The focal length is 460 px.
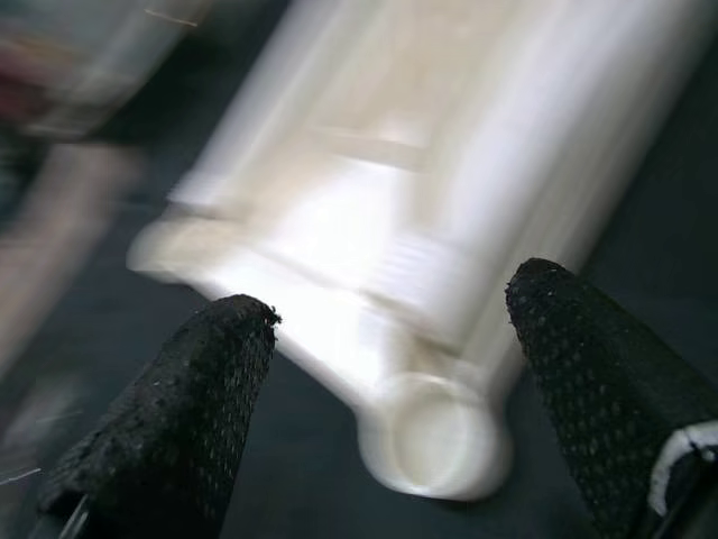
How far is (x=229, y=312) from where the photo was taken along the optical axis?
0.087m

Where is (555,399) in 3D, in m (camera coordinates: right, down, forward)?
(0.035, 0.023, 0.082)

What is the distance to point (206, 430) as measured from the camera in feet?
0.221

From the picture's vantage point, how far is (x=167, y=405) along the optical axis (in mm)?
61

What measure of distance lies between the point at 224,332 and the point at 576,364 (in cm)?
5.9

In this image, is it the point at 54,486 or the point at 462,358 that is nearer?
the point at 54,486

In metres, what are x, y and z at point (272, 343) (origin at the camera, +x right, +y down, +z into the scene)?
(-0.021, 0.017, 0.106)

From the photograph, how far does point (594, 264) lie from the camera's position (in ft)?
0.729

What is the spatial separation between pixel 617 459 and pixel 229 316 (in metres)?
0.067

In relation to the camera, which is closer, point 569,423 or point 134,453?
point 134,453

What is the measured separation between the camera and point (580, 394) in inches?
2.86

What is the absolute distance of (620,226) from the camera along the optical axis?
22.4 cm

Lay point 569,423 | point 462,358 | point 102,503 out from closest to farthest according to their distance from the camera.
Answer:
1. point 102,503
2. point 569,423
3. point 462,358

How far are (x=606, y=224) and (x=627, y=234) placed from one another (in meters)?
0.011

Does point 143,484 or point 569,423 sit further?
point 569,423

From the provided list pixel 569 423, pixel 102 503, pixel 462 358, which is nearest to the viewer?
pixel 102 503

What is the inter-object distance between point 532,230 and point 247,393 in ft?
0.539

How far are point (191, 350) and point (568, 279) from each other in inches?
2.76

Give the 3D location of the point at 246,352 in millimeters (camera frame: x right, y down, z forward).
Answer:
(-22, 16, 86)

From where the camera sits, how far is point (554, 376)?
0.082 metres

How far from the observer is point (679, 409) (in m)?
0.056

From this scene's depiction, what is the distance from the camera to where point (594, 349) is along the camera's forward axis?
0.228ft

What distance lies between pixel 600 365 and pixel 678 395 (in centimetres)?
1.1
